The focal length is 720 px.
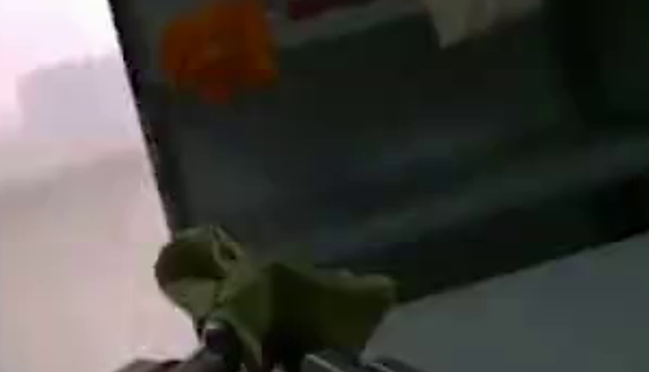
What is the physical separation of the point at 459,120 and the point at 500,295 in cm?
102.2

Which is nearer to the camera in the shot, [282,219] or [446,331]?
[446,331]

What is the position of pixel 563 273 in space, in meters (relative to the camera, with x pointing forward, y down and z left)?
(0.695, 0.079, -0.213)

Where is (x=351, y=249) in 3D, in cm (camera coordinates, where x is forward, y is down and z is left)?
(120.4, 10.5, -3.9)

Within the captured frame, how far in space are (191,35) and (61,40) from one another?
0.668 meters

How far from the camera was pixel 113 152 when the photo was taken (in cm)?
169.3

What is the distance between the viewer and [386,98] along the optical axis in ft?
5.278

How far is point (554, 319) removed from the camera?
60.3 cm

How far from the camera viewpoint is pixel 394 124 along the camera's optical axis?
162.2 cm

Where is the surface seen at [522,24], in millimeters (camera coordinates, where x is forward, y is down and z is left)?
(1659, -359, -429)

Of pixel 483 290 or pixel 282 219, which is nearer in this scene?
pixel 483 290

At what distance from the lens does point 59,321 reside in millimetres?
1733

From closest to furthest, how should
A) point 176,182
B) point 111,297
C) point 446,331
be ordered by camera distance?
point 446,331 → point 176,182 → point 111,297

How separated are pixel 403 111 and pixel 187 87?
619 millimetres

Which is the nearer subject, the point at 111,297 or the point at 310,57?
the point at 310,57

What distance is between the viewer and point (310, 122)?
157.6 cm

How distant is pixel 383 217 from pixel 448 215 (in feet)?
0.354

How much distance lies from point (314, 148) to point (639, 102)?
644 millimetres

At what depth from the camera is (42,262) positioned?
1.706 metres

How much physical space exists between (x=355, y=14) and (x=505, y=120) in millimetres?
587

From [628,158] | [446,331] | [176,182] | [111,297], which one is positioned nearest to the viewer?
[446,331]

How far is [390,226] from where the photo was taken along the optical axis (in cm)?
123.9

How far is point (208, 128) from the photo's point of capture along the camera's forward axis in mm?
1526
